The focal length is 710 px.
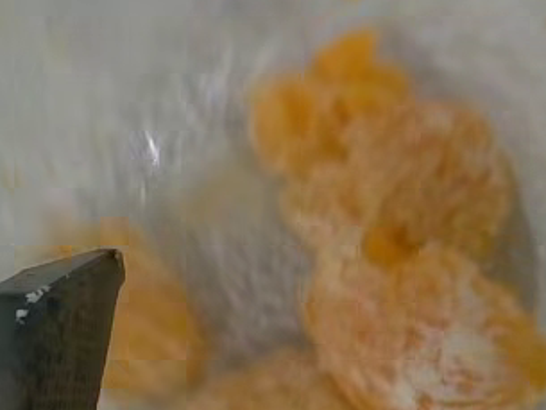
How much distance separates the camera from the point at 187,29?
9.19 inches

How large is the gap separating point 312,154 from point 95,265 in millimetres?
115

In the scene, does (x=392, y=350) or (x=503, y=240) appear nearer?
(x=392, y=350)

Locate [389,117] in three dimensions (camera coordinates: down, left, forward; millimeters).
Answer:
(-24, -32, 194)

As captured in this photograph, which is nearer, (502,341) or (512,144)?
(502,341)

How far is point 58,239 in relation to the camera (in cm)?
21.1

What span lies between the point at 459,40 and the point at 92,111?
12.0 cm

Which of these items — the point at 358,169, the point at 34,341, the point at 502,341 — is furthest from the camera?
the point at 358,169

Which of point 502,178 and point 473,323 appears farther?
point 502,178

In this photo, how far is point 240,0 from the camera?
23.8 centimetres

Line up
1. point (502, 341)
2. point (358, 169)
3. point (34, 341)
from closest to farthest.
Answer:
point (34, 341) < point (502, 341) < point (358, 169)

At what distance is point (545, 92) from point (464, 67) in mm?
26

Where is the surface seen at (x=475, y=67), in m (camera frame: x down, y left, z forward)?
(-0.045, -0.065, 0.226)

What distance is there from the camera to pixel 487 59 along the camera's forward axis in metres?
0.226

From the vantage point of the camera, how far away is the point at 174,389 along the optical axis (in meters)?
0.182

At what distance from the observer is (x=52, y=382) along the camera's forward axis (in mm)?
73

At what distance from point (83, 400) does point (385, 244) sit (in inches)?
4.66

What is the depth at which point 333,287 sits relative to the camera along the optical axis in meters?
0.185

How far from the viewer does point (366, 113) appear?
19.5 centimetres

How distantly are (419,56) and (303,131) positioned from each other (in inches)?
2.20

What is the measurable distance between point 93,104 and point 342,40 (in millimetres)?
81

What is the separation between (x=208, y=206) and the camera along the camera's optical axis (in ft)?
0.673

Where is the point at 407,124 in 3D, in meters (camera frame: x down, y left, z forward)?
(-0.022, -0.037, 0.193)
